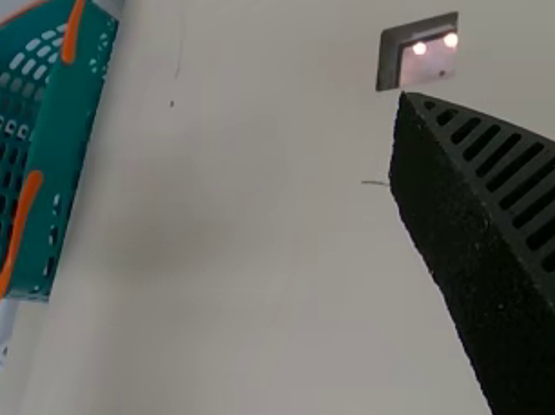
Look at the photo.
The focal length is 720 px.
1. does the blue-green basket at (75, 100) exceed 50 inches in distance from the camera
No
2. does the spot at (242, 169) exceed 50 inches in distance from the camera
No
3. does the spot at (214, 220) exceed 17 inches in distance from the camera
Yes
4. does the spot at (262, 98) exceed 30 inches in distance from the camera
No
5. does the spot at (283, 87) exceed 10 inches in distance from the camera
Yes
